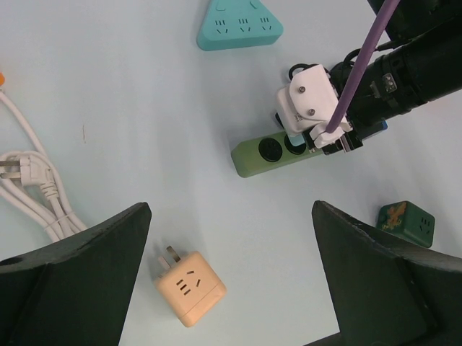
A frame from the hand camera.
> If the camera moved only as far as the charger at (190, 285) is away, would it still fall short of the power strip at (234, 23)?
yes
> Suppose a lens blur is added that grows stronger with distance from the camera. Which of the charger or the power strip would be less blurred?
the charger
